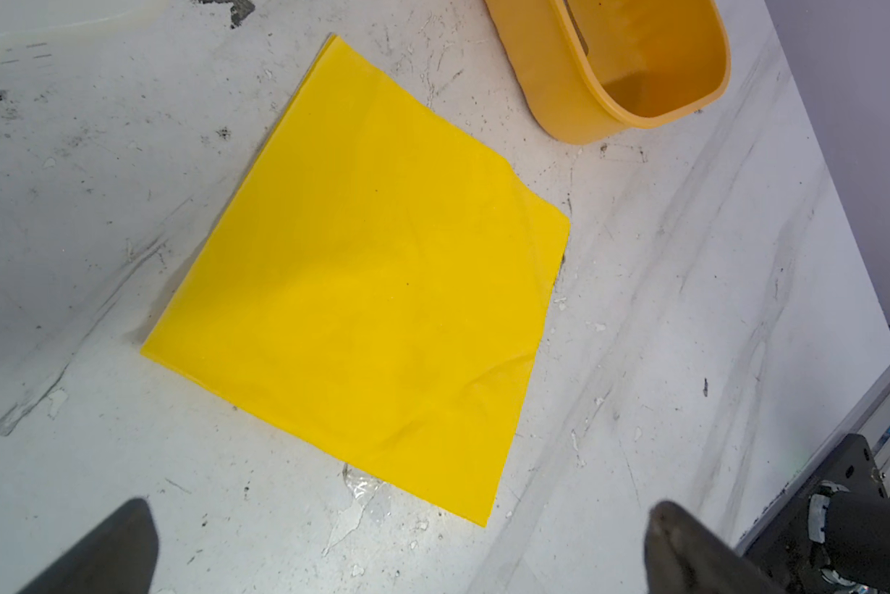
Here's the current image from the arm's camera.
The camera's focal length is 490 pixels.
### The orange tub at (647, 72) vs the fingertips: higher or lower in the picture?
Higher.

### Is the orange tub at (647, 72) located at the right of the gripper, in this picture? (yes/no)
Yes.

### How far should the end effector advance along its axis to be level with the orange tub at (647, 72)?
36.1 centimetres.

